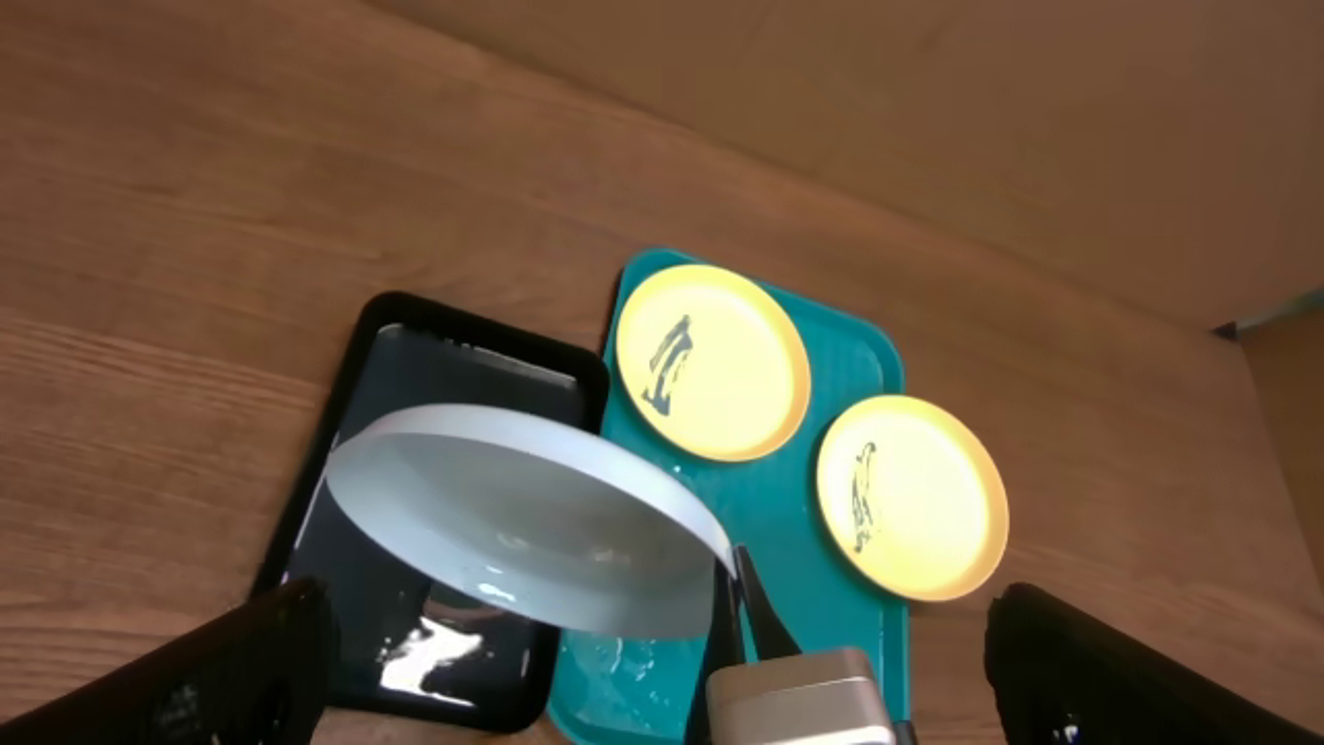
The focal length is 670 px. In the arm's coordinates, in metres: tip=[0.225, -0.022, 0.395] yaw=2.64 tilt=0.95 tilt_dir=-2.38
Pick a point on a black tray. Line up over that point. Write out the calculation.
Black tray: at (394, 373)
Going straight down, the gripper lands at: (418, 661)
Error right in the picture ≈ -0.047 m
Error up in the picture ≈ 0.196 m
Picture right, in the arm's axes = (cos(yaw), sin(yaw)) = (cos(2.64), sin(2.64)) = (-0.877, 0.481)
Picture up, in the arm's axes = (-sin(yaw), cos(yaw)) = (-0.481, -0.877)
Move = error right × picture right + error up × picture up = -0.047 × (-0.877, 0.481) + 0.196 × (-0.481, -0.877) = (-0.053, -0.194) m
New position = tip + move = (0.225, -0.022) + (-0.053, -0.194) = (0.172, -0.216) m
Length of the move = √((-0.053)² + (-0.194)²) = 0.201 m
Lined up already (within 0.02 m)? 0.201 ≥ 0.02, so no
